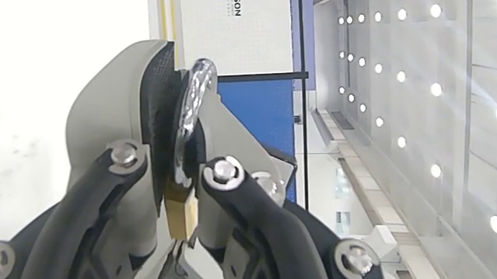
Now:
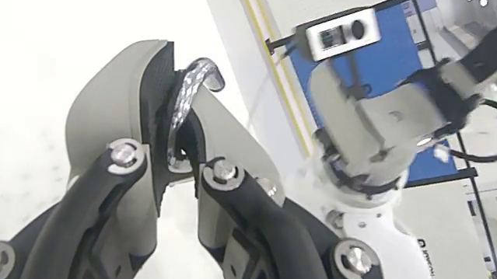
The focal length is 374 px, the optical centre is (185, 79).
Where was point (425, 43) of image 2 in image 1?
[300, 117]
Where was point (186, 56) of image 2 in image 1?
hidden
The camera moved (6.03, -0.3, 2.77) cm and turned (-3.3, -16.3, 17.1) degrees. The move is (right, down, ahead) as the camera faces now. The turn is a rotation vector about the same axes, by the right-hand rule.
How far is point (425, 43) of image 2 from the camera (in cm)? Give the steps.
Match in image 1: (300, 117)
Lens distortion: small
Without the rotation = (300, 117) rotated by (3.3, 16.3, -17.1) degrees = (434, 41)
Disparity in x = 434 - 425 = 9 px, too small to triangulate
Depth ~ 274.1 cm
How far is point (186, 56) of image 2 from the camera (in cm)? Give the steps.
Match in image 1: hidden, so can't triangulate
Depth ~ 55.9 cm
